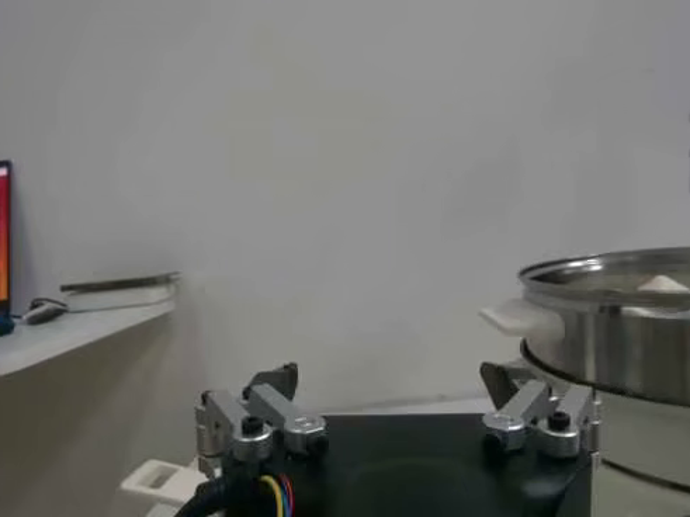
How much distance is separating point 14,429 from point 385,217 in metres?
0.694

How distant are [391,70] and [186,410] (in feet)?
2.025

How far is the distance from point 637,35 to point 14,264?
1.005 m

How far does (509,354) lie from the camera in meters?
0.701

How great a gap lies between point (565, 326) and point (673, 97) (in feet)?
1.783

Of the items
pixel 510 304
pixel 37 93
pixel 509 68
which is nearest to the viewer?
pixel 510 304

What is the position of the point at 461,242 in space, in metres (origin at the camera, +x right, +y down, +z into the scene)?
(0.177, -0.024, 0.692)

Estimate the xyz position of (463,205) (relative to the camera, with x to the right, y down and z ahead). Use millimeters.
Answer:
(178, -79, 687)

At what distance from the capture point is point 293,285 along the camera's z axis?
2.358ft

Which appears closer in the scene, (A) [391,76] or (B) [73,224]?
(A) [391,76]

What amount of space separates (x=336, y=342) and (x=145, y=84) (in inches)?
19.17

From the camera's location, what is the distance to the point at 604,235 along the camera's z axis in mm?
674

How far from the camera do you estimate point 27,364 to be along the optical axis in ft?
1.427

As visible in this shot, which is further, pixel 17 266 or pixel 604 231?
pixel 17 266

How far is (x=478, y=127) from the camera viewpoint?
2.217ft

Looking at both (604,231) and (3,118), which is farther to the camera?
(3,118)

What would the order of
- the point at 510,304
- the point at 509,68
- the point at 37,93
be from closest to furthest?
the point at 510,304
the point at 509,68
the point at 37,93

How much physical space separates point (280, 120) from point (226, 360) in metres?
0.381

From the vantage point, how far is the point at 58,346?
1.568 ft

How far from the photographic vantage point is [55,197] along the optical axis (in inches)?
28.93

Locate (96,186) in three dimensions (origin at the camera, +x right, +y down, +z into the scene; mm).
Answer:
(-383, -111, 729)

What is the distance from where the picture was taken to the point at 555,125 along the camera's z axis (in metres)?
0.667

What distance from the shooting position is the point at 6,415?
76.9 centimetres
